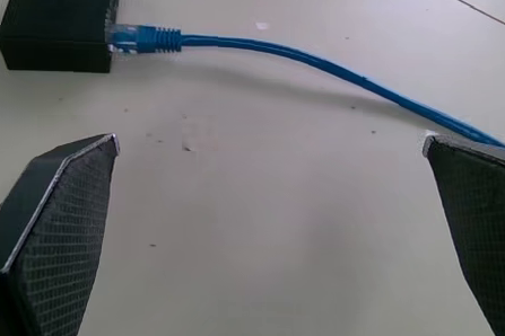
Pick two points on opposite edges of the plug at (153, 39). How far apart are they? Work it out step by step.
True size ≈ 3.1 cm
Edges: (110, 38), (182, 41)
Size in pixels = √((182 − 110)² + (41 − 38)²) = 72 px
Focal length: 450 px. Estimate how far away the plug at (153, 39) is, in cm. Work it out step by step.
Depth = focal length × true size ÷ size in pixels = 450 × 3.1 ÷ 72 = 19.4 cm
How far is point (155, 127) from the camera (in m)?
0.179
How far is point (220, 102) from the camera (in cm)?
19.0
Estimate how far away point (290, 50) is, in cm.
19.9
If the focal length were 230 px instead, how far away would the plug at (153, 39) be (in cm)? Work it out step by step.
Depth = focal length × true size ÷ size in pixels = 230 × 3.1 ÷ 72 = 9.9 cm
